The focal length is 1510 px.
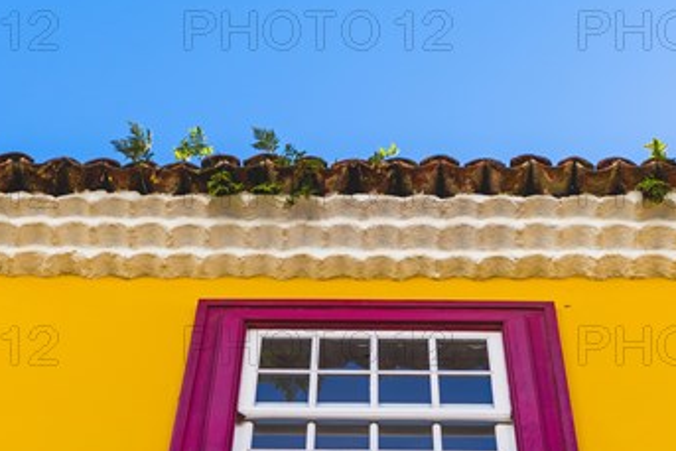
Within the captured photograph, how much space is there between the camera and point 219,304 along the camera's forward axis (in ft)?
22.0

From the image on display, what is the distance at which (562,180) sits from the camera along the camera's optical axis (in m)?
7.07

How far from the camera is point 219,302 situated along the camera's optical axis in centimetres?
672

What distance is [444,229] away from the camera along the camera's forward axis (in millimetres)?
7017

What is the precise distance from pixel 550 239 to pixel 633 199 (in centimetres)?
44

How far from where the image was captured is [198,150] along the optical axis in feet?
23.9

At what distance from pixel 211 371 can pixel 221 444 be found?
0.50 meters

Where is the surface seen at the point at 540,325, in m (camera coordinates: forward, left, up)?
(6.54, -0.88, -0.44)

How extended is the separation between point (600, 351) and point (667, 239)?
32.7 inches

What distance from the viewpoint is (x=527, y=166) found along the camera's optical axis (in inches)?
279

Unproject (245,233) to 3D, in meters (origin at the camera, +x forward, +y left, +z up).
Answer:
(7.02, 0.43, -0.04)

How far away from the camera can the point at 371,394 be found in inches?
241

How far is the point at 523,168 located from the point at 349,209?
2.74ft

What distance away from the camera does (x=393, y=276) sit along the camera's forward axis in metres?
6.92

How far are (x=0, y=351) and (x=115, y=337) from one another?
478 mm

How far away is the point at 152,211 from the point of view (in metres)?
7.09

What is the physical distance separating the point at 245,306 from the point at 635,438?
1825 mm

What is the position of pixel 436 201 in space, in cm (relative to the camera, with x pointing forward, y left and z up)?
(710, -46, 11)
